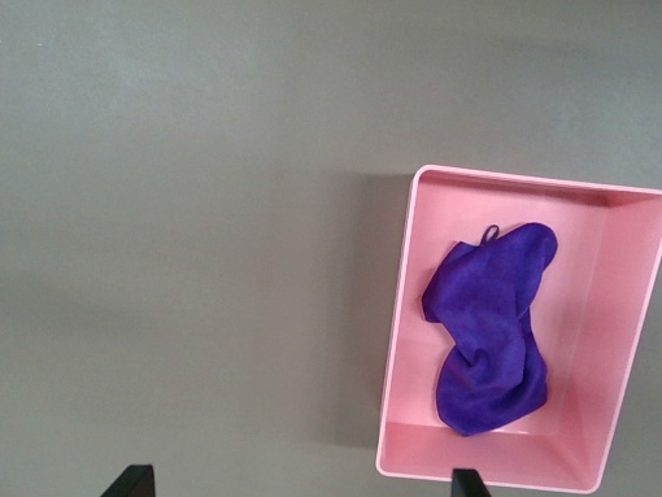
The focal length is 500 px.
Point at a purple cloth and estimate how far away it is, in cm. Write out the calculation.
Position in the image: (482, 291)
Endpoints: (478, 432), (492, 226)
Size in the image = sqrt((492 - 478)^2 + (432 - 226)^2) = 206 px
Real size: about 25.0 cm
Distance from the camera = focal length * real size / size in the image = 500 * 25.0 / 206 = 60.7 cm
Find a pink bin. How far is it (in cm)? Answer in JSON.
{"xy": [612, 229], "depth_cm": 55.1}
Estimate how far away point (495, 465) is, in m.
0.565
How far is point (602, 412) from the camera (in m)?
0.533
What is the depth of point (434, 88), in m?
0.528
